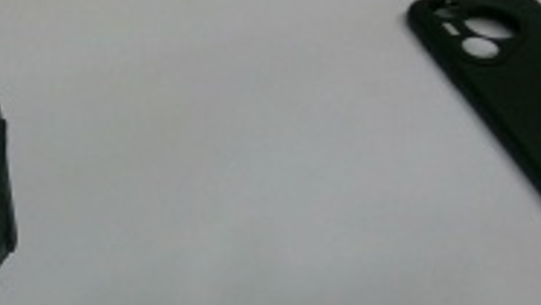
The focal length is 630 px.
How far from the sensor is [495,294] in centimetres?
23.2

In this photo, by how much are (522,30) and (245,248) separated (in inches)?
7.47

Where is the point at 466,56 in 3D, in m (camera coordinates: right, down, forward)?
(0.095, -0.047, 0.304)

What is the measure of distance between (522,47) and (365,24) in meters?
0.080

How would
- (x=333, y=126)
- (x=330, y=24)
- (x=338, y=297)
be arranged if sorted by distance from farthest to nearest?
(x=330, y=24)
(x=333, y=126)
(x=338, y=297)

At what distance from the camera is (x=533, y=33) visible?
0.324 m

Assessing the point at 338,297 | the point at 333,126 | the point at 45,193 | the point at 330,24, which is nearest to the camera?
the point at 338,297

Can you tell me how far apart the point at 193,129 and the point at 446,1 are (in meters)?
0.159

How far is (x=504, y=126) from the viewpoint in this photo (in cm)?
27.9

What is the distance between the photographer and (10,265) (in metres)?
0.227

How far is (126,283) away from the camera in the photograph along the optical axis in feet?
0.740

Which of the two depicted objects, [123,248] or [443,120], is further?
[443,120]

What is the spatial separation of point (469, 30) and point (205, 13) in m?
0.139

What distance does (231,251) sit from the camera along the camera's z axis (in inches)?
9.34

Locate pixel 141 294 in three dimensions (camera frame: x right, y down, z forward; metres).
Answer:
(-0.045, 0.049, 0.223)

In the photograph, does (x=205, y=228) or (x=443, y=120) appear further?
(x=443, y=120)

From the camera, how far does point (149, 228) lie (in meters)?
0.242

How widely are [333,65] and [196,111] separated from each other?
0.075 meters

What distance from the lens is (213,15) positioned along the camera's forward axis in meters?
0.336

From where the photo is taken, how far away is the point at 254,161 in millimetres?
268

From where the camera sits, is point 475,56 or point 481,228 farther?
point 475,56

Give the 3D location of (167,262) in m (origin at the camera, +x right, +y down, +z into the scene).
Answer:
(-0.038, 0.040, 0.233)

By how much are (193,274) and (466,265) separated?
101mm
